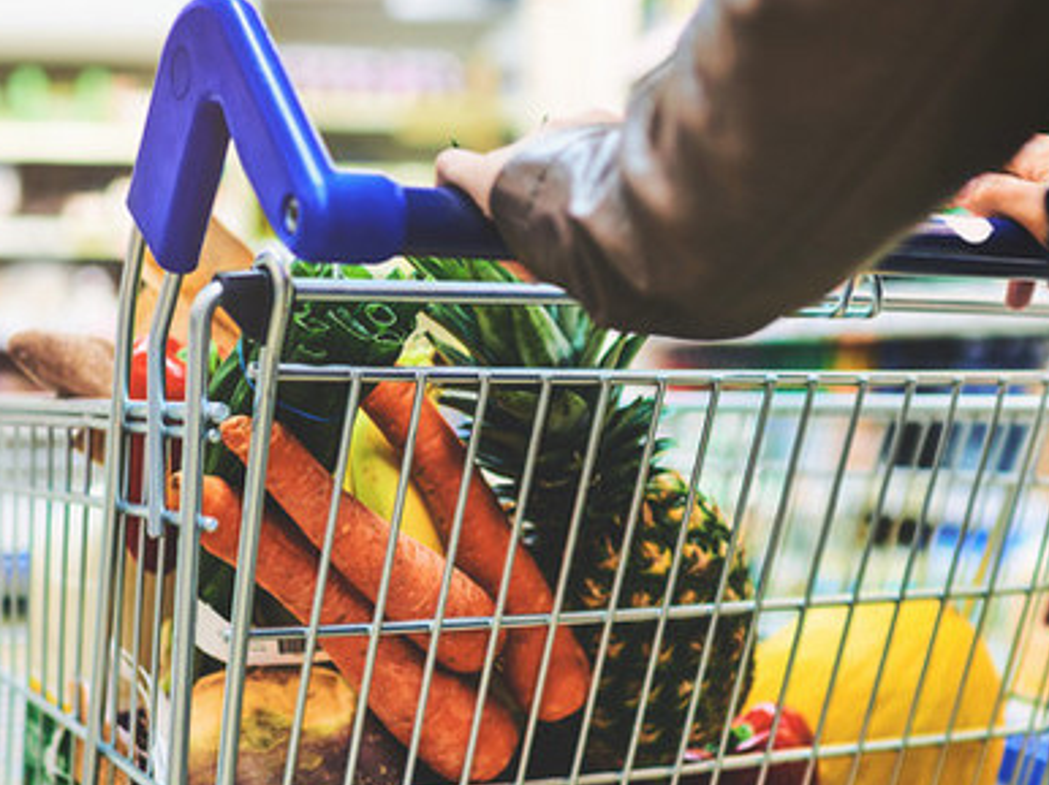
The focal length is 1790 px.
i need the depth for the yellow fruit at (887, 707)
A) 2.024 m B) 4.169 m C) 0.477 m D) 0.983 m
D
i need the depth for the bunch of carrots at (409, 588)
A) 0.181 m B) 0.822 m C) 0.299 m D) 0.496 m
B
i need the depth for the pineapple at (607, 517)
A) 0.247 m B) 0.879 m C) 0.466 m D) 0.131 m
B
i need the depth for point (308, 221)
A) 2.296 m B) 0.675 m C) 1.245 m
B
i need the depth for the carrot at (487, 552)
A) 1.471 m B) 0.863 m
B
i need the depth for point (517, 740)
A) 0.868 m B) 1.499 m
A
